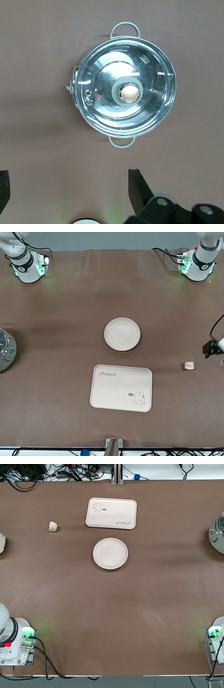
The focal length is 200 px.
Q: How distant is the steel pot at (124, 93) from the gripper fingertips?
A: 0.293 meters
